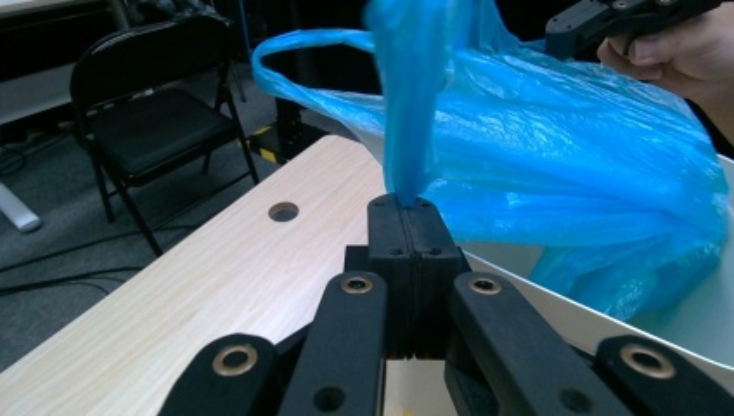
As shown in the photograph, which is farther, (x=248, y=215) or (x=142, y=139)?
(x=142, y=139)

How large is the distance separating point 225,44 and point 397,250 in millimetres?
1226

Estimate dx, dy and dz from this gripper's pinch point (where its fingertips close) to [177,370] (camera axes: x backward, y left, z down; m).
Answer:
(-0.304, 0.222, 0.173)

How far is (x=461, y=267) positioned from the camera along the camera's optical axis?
8.3cm

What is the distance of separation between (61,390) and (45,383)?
21 millimetres

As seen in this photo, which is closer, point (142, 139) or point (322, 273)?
point (322, 273)

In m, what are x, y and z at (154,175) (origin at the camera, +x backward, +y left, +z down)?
(-1.092, 0.619, -0.094)

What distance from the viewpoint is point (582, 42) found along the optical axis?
0.790 ft

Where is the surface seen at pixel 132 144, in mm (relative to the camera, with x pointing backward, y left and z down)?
(-1099, 690, -187)

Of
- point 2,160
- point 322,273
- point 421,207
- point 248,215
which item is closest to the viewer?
point 421,207

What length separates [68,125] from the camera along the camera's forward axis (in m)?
1.919

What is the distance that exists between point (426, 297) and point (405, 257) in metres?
0.010

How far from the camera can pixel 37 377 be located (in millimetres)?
407

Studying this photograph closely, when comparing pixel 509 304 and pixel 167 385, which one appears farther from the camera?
pixel 167 385

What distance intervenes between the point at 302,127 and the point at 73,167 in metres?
1.053

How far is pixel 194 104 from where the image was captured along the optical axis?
50.58 inches

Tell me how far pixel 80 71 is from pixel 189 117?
1.322 ft

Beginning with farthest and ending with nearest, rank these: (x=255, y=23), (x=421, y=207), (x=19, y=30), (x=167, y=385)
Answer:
(x=255, y=23) > (x=19, y=30) > (x=167, y=385) > (x=421, y=207)

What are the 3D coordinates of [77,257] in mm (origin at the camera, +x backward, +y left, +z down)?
(-1316, 1024, 173)

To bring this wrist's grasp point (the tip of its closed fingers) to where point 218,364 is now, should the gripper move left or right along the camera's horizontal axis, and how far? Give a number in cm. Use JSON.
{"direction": "left", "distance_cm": 3.1}

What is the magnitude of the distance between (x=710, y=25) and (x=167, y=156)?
1.175 meters

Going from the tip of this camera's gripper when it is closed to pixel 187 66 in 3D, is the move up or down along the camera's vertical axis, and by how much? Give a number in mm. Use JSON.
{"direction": "up", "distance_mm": 411}

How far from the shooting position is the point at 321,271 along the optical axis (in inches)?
20.80

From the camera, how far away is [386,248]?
8.4 centimetres

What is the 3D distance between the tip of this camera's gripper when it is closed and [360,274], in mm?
40

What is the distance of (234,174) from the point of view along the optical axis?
5.526 ft

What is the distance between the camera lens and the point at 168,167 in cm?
110.8
